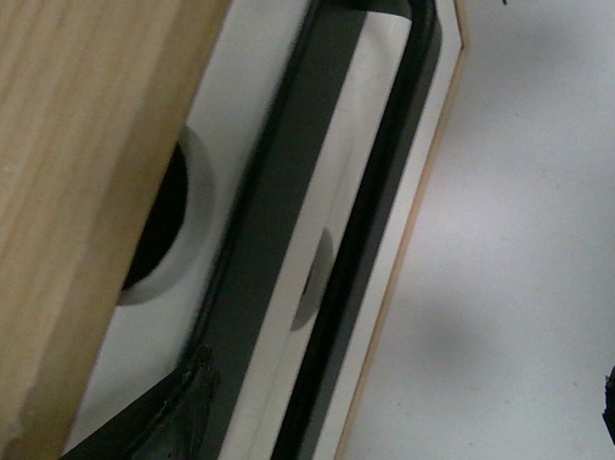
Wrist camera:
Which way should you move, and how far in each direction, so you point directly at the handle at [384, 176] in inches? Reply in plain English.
The sideways and vertical offset from the gripper's axis to the handle at [384, 176] is 0.1 inches to the left and 1.0 inches up.
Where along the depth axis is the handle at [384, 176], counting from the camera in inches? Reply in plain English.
The range from the camera to the handle at [384, 176] is 4.9 inches.
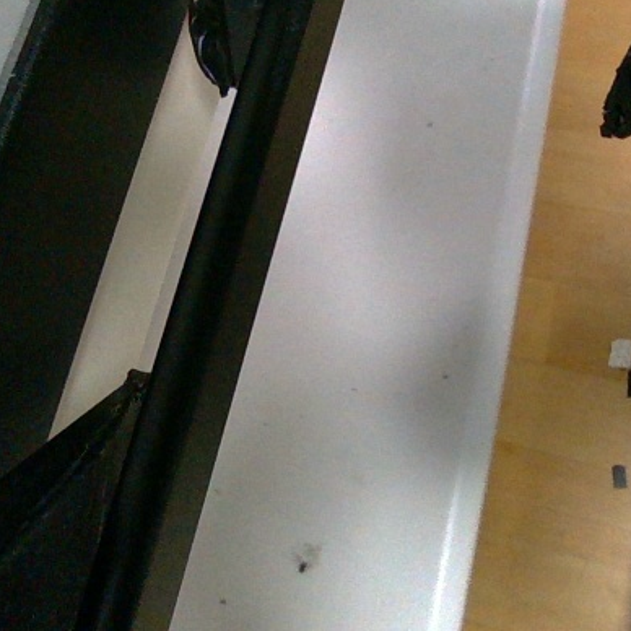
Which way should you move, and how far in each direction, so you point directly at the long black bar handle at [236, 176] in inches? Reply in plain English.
The sideways and vertical offset from the gripper's axis to the long black bar handle at [236, 176] is 0.9 inches to the left and 1.4 inches up.
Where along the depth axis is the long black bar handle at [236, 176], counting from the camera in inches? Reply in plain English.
The range from the camera to the long black bar handle at [236, 176] is 3.4 inches.
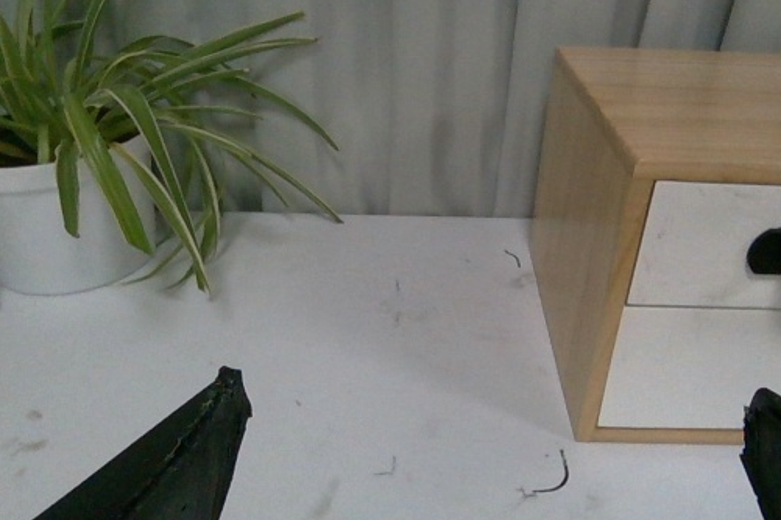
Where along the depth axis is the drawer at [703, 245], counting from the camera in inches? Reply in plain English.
The range from the camera to the drawer at [703, 245] is 13.4 inches.
